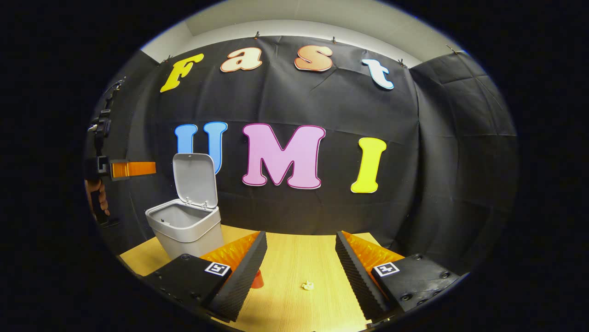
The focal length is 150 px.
Tell me if the wooden table at pixel <294, 253> is nearer to the camera than 100 centimetres.
A. No B. Yes
B. Yes
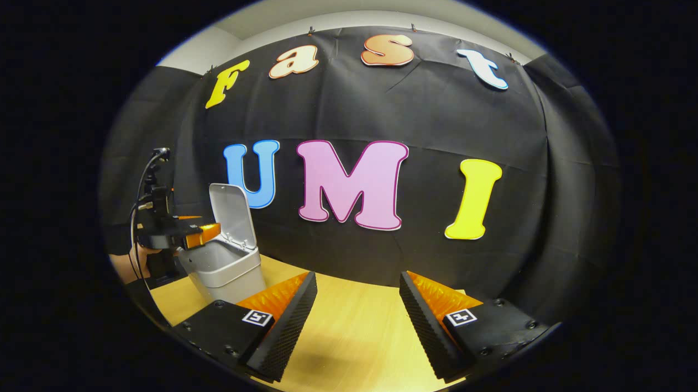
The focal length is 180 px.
Tell me if the wooden table at pixel <351, 328> is nearer to the camera than 20 centimetres.
A. No B. Yes
A. No
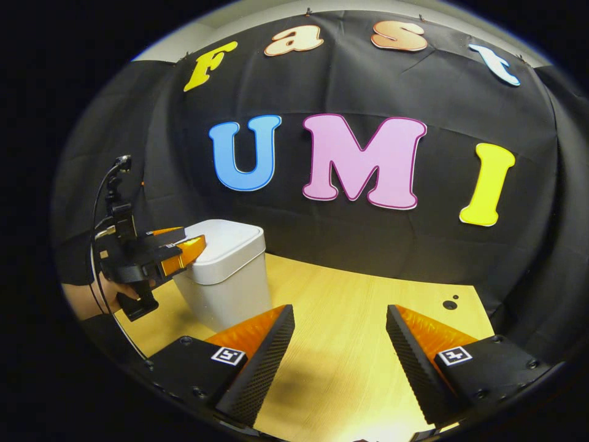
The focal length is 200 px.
Tell me if the pale wooden worktop at pixel <337, 344> is nearer to the camera than 80 centimetres.
A. Yes B. No
A. Yes
